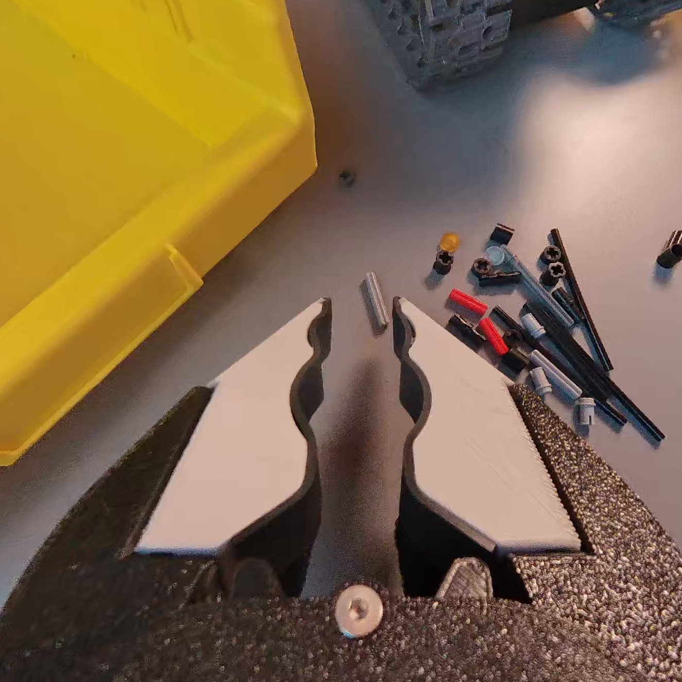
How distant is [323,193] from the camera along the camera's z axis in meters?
0.190

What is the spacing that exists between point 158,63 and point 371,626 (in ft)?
0.701

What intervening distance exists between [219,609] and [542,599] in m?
0.043

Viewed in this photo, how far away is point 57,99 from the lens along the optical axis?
0.212 m

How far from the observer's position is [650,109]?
0.195 metres

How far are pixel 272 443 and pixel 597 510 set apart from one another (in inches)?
2.31

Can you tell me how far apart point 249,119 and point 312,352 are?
0.334 feet

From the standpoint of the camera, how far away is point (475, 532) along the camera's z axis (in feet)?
0.208

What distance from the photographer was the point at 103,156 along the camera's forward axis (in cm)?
20.0

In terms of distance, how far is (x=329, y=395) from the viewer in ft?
0.525

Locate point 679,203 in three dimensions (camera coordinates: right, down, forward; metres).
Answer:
(0.154, -0.062, 0.177)

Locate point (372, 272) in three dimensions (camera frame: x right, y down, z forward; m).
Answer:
(0.014, -0.028, 0.172)

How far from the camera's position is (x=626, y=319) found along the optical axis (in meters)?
0.162

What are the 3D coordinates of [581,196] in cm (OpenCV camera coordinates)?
(11.0, -6.6, 18.1)

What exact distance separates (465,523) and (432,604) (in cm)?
1.7

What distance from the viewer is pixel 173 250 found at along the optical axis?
0.129 m

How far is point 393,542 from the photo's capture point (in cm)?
14.2
